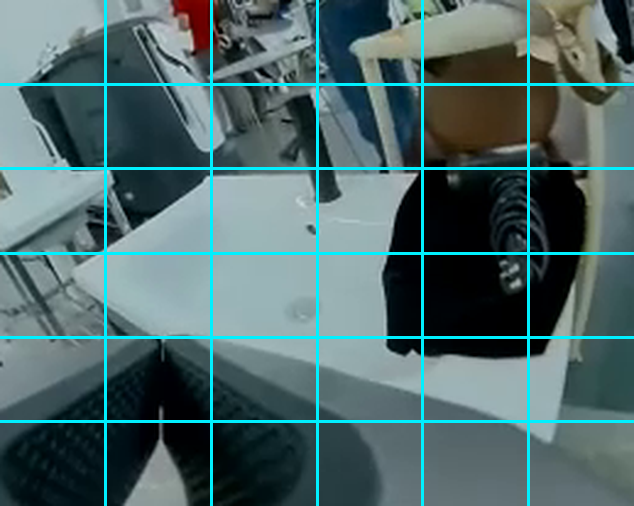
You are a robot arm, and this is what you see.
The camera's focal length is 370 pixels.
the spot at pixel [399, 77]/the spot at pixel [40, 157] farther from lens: the spot at pixel [40, 157]
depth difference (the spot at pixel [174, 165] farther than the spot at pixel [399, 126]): 1.6 ft
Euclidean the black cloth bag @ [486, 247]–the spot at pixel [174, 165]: 5.3 ft
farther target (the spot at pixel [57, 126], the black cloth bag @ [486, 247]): the spot at pixel [57, 126]
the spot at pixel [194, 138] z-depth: 5.7 ft
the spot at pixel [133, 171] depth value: 5.2 ft
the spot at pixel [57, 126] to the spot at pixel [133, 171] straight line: 1.9 ft
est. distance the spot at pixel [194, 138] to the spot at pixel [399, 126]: 3.5 ft
